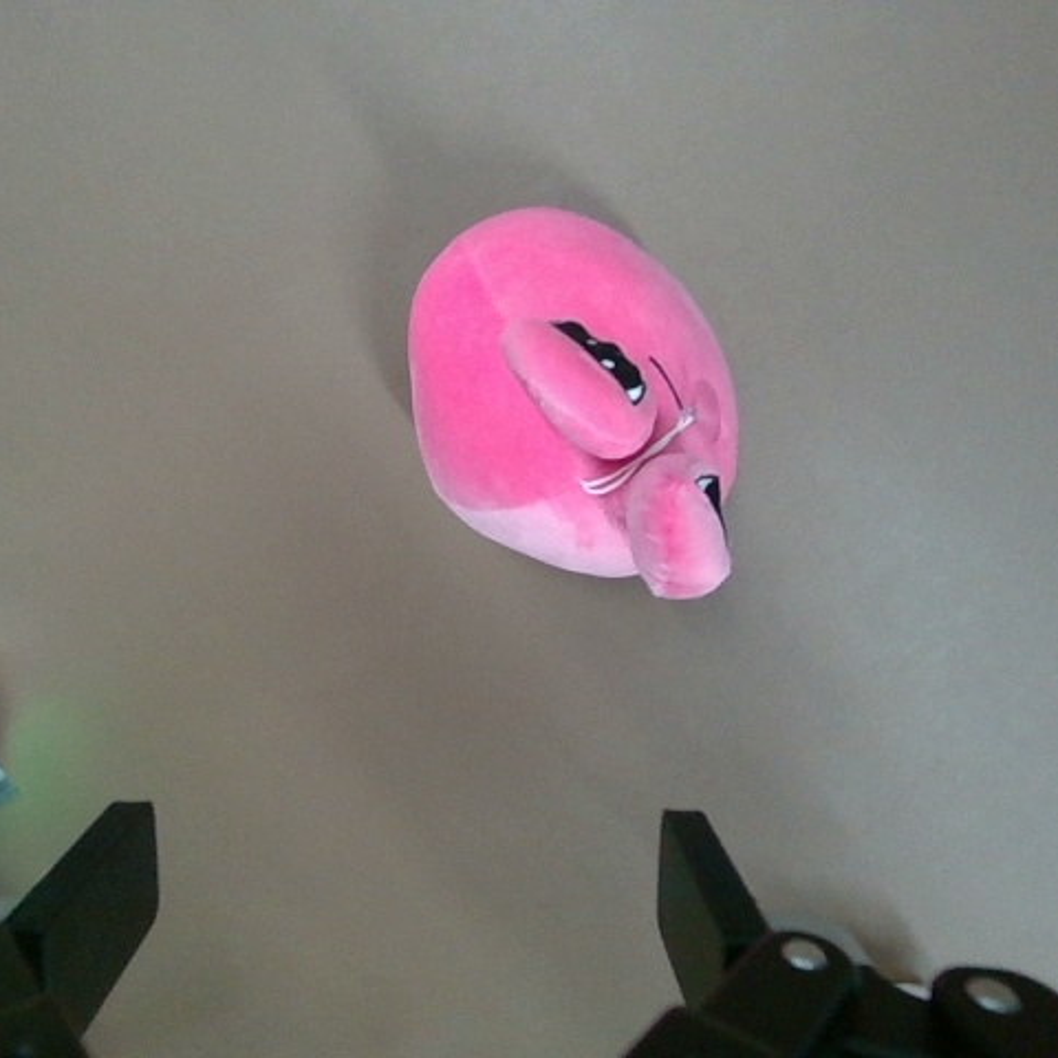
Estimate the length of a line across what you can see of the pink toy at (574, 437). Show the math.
Actual span: about 15.4 cm
Edge pixels: (574, 214), (574, 569)
Span in the image = 569 - 214 = 355 px
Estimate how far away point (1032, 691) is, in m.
0.511
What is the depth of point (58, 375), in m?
0.520
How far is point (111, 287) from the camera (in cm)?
49.5
